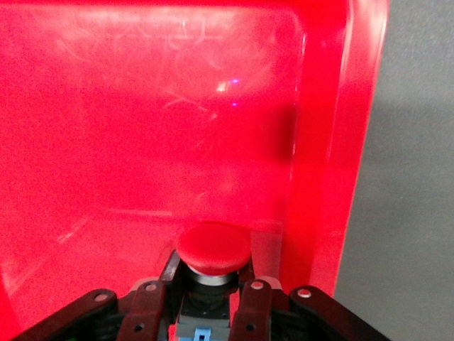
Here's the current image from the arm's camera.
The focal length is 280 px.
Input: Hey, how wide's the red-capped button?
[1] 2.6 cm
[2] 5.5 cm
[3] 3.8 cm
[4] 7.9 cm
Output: [3] 3.8 cm
